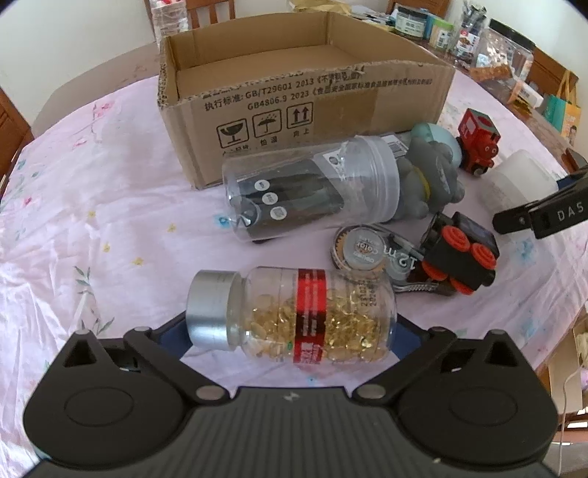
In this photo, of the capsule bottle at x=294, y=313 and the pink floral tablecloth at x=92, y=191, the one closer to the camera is the capsule bottle.
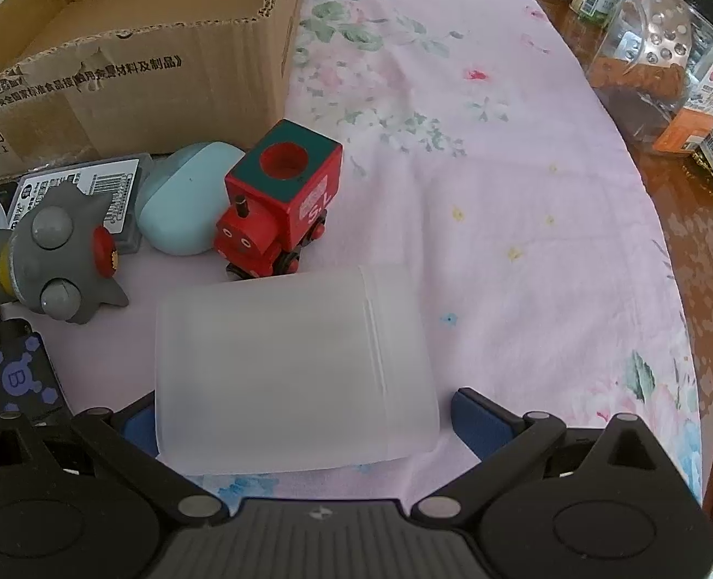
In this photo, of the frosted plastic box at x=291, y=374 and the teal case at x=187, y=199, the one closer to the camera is the frosted plastic box.
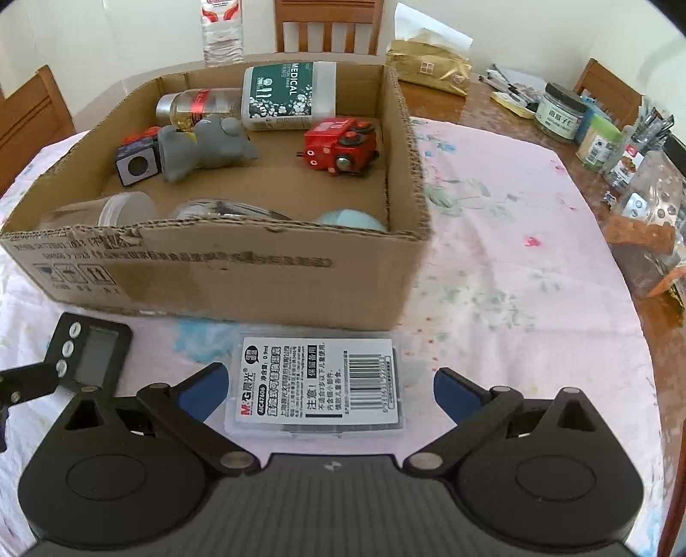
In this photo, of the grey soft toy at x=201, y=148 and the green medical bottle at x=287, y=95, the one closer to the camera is the grey soft toy.
